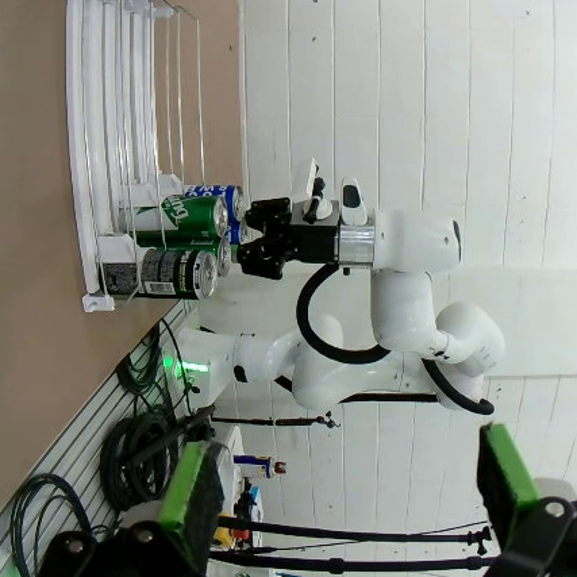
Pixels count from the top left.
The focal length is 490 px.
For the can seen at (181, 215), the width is 2 inches.
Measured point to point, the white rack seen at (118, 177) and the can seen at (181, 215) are 4 inches apart.
